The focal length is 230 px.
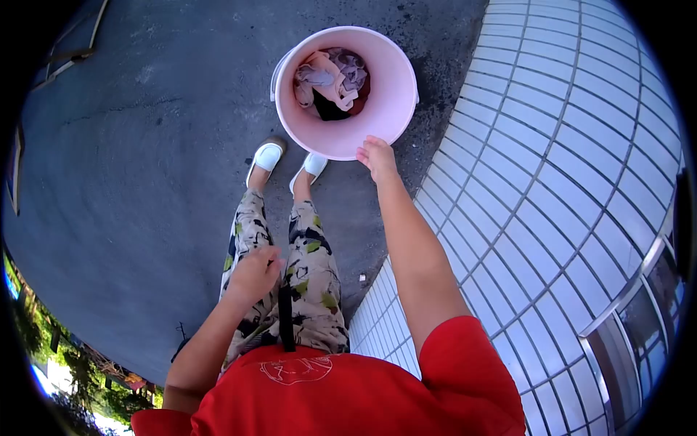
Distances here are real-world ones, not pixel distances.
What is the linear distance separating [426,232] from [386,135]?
0.37 metres

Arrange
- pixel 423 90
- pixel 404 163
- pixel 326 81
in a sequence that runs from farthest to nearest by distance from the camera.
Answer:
pixel 404 163
pixel 423 90
pixel 326 81

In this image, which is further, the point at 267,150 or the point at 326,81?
the point at 267,150

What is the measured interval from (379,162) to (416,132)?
1.897ft

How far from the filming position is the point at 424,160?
38.65 inches

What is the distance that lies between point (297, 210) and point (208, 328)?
544 mm

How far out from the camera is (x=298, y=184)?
2.726ft

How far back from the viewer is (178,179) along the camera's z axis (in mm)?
789

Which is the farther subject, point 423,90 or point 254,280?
point 423,90

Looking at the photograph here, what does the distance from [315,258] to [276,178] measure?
1.495ft

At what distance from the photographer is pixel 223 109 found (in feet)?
2.22

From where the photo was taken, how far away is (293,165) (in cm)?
87.6

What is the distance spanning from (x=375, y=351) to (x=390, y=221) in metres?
1.36

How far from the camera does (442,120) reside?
854 millimetres

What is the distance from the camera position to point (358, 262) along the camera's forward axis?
1.34 meters

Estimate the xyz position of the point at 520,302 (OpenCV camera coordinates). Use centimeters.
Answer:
(52.7, 23.7, 50.9)

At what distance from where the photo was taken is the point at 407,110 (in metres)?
0.52

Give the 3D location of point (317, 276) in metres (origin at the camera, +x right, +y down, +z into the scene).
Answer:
(-0.080, 0.137, 0.581)

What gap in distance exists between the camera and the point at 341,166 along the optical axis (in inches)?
37.03

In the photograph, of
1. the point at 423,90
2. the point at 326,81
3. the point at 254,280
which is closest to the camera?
the point at 254,280

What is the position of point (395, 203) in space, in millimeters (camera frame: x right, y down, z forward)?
(83, -37, 391)

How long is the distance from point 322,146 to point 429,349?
50.7 cm
